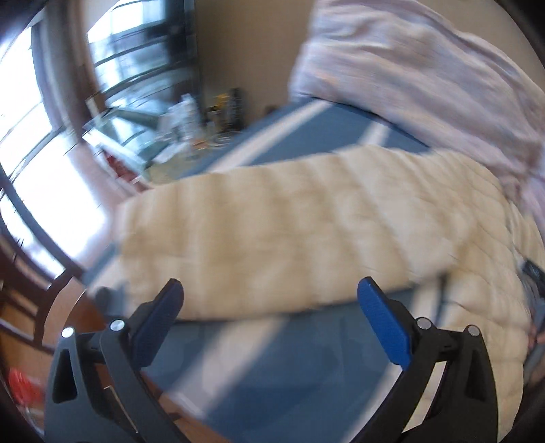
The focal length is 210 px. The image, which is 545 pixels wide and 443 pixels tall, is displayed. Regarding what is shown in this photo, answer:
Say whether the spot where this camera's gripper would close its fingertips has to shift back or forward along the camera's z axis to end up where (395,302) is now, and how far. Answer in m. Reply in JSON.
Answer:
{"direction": "back", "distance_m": 0.053}

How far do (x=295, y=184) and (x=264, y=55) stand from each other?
569 mm

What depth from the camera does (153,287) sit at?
0.524 ft

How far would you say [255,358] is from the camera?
0.469 feet

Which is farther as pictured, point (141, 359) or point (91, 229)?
point (91, 229)

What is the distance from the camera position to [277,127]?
0.33 metres

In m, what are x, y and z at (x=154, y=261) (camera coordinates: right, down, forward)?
(-0.109, 0.036, 0.173)

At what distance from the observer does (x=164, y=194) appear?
0.22 m

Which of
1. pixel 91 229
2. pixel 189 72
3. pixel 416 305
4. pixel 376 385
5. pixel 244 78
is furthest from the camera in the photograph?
pixel 91 229

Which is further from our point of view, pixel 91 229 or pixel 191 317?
pixel 91 229

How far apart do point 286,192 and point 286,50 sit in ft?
1.80

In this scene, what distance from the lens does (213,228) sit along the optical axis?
193 mm

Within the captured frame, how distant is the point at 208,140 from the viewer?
73.8cm

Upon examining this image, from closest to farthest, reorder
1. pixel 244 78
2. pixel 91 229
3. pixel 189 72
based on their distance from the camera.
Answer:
pixel 189 72, pixel 244 78, pixel 91 229

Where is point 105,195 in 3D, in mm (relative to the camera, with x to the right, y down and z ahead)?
(-1274, -202, 1234)

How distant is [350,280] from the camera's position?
16.8cm

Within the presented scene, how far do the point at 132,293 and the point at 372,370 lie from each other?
0.744 ft

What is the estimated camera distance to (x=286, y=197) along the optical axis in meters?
0.22

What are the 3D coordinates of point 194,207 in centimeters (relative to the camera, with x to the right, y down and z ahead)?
(-7.9, -1.6, 20.7)

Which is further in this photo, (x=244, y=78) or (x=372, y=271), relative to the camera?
(x=244, y=78)

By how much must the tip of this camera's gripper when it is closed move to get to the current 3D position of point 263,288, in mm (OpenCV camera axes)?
(-6, 19, 37)

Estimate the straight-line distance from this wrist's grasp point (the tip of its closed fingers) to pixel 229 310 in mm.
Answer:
57

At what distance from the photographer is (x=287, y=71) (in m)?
0.53

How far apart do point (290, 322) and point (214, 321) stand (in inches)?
2.51

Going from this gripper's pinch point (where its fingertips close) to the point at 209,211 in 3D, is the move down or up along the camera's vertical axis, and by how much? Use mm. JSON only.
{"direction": "up", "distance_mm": 46}

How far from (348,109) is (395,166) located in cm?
24.8
